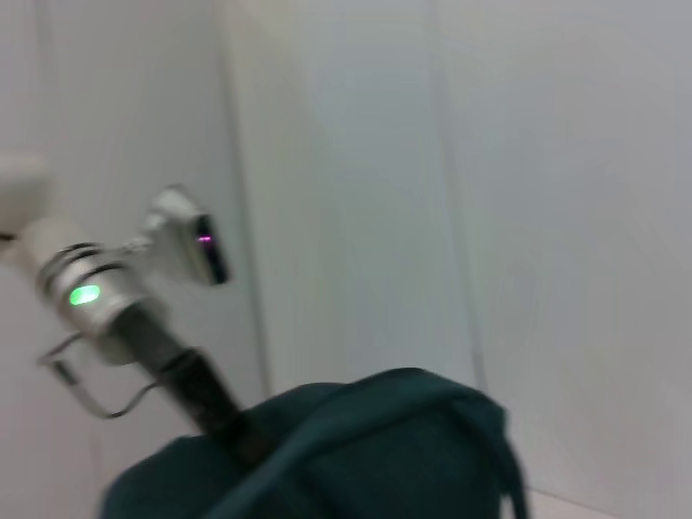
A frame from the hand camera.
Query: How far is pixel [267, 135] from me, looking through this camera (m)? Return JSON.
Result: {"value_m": 1.206}
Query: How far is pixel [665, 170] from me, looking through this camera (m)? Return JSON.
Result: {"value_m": 0.484}
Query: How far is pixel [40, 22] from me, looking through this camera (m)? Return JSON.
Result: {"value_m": 1.204}
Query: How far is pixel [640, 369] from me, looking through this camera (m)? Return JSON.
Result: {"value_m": 0.538}
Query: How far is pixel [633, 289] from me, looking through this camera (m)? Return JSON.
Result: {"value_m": 0.528}
